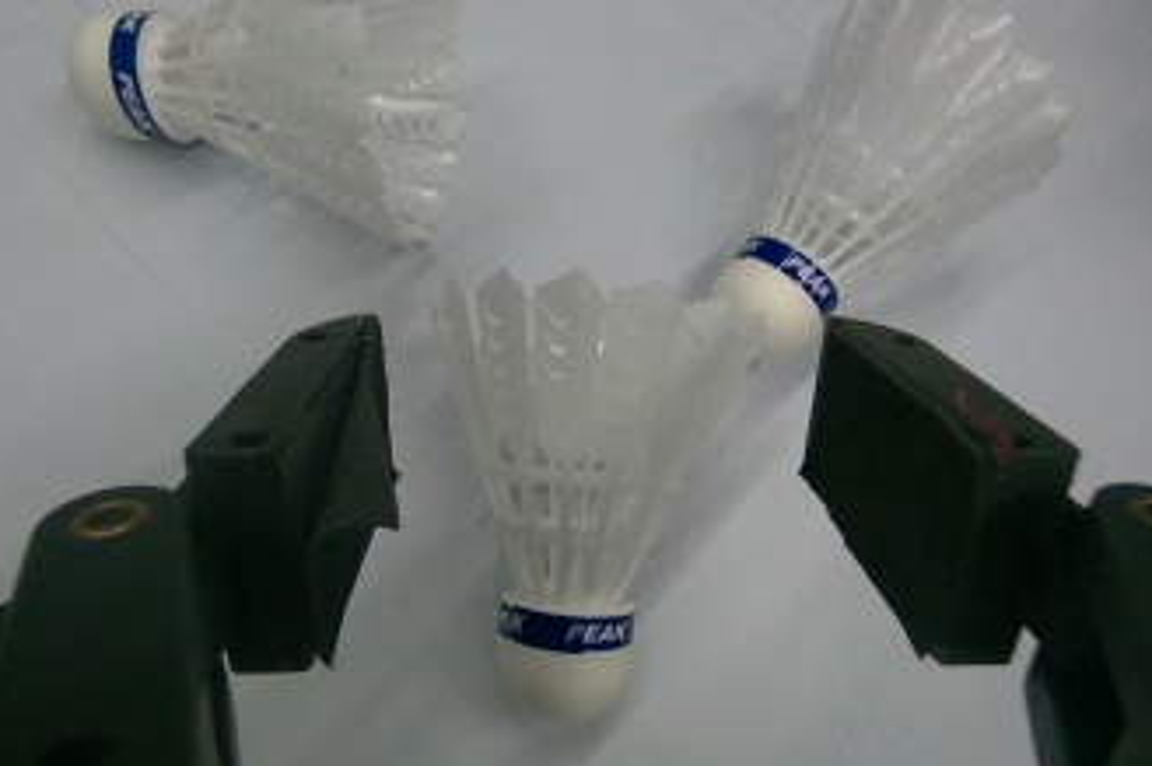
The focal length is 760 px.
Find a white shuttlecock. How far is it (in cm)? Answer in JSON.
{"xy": [302, 82], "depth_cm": 13.4}
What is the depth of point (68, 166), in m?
0.167
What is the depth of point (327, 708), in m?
0.144
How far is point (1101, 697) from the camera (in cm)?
6.6
